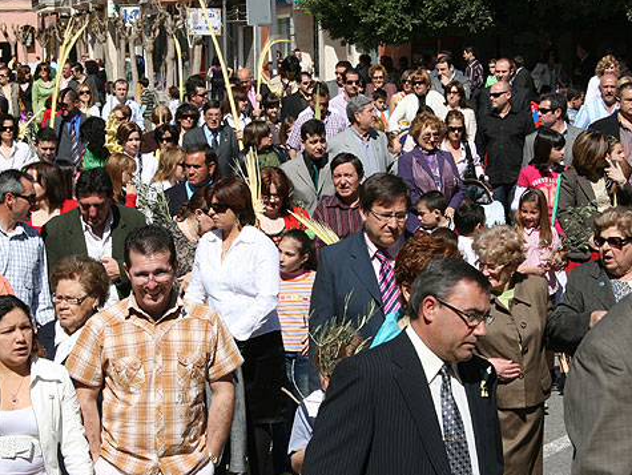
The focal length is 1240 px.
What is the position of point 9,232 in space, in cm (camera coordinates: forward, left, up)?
(719, 178, 3)

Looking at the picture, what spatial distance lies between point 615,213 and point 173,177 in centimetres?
527

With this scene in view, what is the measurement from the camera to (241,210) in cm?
692

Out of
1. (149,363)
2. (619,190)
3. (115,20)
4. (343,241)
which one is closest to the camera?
(149,363)

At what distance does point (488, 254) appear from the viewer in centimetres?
586

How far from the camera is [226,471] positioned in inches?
280

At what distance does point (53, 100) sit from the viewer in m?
14.1

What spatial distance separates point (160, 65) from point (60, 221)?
165ft

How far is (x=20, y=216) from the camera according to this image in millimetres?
7434

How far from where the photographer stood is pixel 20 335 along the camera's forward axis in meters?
5.14

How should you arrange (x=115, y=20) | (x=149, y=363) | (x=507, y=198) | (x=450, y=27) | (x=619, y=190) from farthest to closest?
(x=115, y=20) > (x=450, y=27) > (x=507, y=198) > (x=619, y=190) > (x=149, y=363)

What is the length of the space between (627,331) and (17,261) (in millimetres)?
4337

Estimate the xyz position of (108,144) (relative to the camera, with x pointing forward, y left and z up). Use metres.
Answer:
(12.57, 2.11, 0.95)

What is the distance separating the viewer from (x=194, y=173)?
30.6 feet

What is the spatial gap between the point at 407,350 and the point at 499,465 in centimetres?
55

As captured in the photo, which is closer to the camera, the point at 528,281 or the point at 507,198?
the point at 528,281

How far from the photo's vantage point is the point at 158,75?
159ft

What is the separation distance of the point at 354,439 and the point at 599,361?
0.74 m

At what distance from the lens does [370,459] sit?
11.9 ft

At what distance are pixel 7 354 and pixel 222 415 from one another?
37.5 inches

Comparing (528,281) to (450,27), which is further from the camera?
(450,27)

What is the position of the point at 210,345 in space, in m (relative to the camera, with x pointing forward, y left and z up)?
(5.26, 0.45, -0.46)

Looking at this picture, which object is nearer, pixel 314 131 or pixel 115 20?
pixel 314 131
